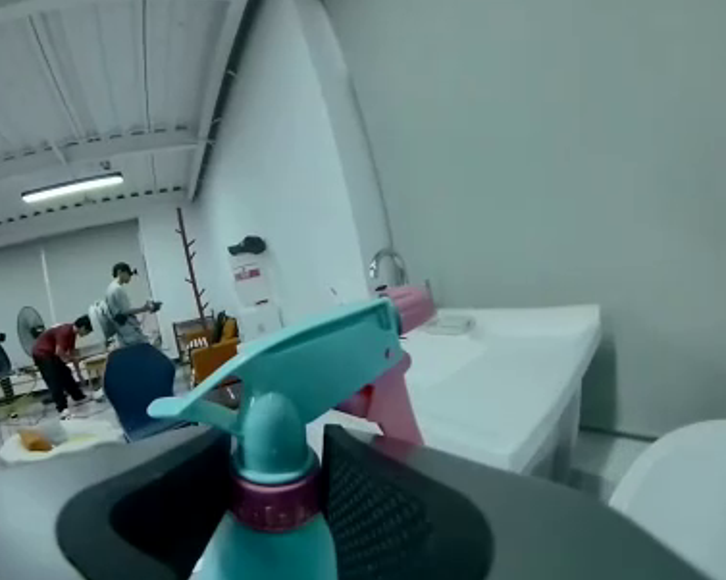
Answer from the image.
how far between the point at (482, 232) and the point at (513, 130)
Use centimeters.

They're about 30.9 centimeters apart.

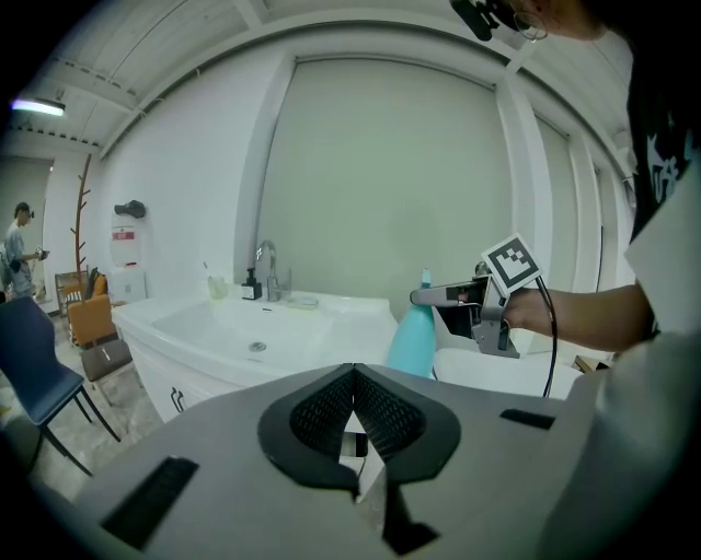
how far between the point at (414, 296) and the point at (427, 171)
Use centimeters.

They're about 85.2 centimeters apart.

